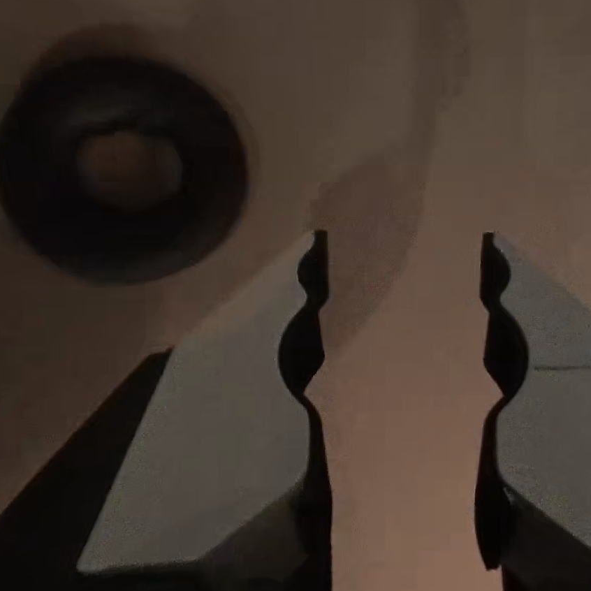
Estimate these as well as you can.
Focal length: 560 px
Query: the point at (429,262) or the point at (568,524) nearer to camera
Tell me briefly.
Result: the point at (568,524)
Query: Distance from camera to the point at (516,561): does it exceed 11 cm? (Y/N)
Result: N.
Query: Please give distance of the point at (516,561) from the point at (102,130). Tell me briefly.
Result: About 18.9 cm, straight-line.
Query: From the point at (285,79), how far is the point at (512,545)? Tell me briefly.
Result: Looks like 19.7 cm.
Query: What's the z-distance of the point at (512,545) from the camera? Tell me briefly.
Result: Maybe 6.8 cm.
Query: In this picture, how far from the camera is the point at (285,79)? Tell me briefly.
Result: Depth: 22.5 cm.
